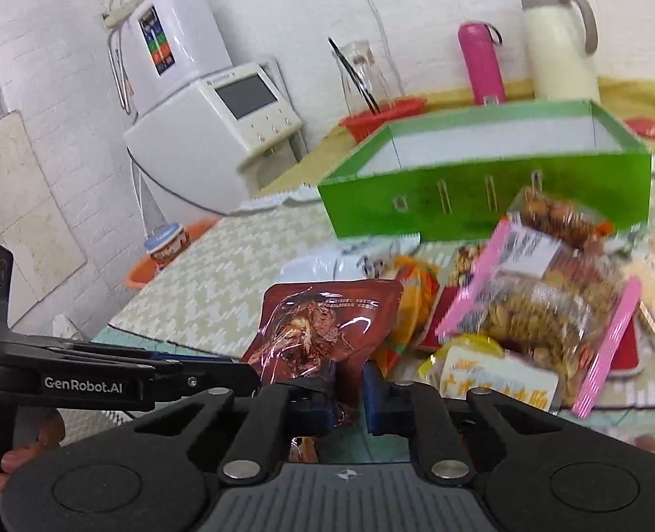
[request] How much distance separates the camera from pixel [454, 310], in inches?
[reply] 7.0
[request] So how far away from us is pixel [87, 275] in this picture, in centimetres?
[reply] 87.3
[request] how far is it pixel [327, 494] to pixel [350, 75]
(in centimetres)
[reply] 69.7
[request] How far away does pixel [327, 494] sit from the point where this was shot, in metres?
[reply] 0.049
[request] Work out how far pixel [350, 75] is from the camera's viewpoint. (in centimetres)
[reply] 61.6
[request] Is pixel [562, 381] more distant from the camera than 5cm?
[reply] yes
